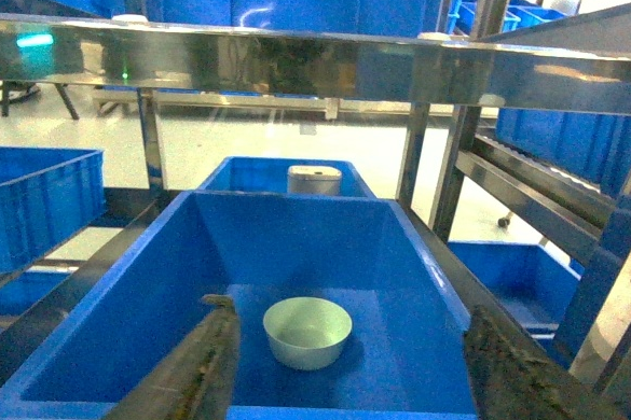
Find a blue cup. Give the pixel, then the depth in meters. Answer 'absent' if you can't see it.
absent

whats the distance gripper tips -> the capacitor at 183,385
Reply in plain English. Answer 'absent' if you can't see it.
absent

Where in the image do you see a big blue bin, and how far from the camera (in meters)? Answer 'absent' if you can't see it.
121,316, 0.418 metres

